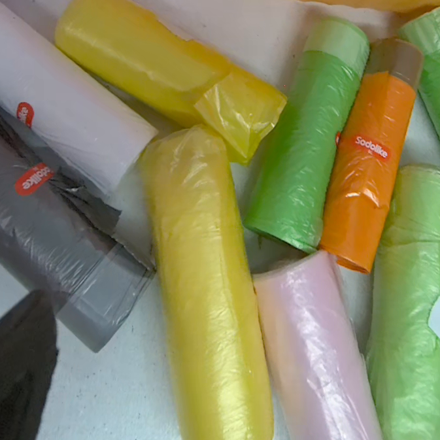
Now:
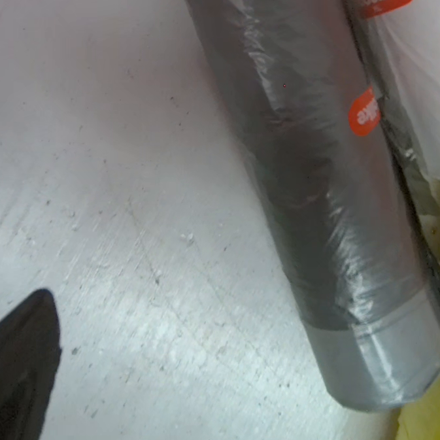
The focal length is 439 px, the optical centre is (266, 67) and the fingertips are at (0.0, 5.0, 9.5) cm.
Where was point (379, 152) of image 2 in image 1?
[49, 197]
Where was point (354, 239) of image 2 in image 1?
[43, 251]
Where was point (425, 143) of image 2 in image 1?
[91, 176]
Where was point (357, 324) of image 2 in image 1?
[70, 295]
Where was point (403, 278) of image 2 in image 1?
[90, 257]
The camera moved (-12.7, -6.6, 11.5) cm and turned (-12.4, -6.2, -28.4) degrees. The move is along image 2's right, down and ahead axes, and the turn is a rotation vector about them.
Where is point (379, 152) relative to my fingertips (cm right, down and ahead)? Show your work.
Same point in image 1: (49, 197)
Lens distortion: small
Corrected for the turn = (49, 197) rotated by (12.4, 6.2, 28.4) degrees = (96, -1)
Parallax in x = 96 − 379 = -283 px
Pixels from centre = 96 − 266 = -170 px
Depth = (focal length × move right − pixels from centre × move ahead) / parallax = (439 × (-12.7) − (-170) × 11.5) / (-283) = (-5575.3 − (-1955)) / (-283) = -3620.3 / (-283) = 12.8 cm
Right of the camera ≈ 3.3 cm
Down from the camera ≈ 2.3 cm
Offset = (right, down, depth) − fingertips = (3.3, 2.3, 12.8) − (0.0, 5.0, 9.5) = (3.3, -2.7, 3.3) cm
Would closing now pinch that exact spot? no
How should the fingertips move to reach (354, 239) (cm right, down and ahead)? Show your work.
Same point in image 1: (43, 251)
Lens distortion: small
Corrected for the turn = (43, 251) rotated by (12.4, 6.2, 28.4) degrees = (73, 41)
Parallax in x = 73 − 354 = -281 px
Pixels from centre = 73 − 266 = -193 px
Depth = (focal length × move right − pixels from centre × move ahead) / parallax = (439 × (-12.7) − (-193) × 11.5) / (-281) = (-5575.3 − (-2219.5)) / (-281) = -3355.8 / (-281) = 11.9 cm
Right of the camera ≈ 2.4 cm
Down from the camera ≈ 4.4 cm
Offset = (right, down, depth) − fingertips = (2.4, 4.4, 11.9) − (0.0, 5.0, 9.5) = (2.4, -0.6, 2.4) cm
Would closing now pinch that exact spot? no
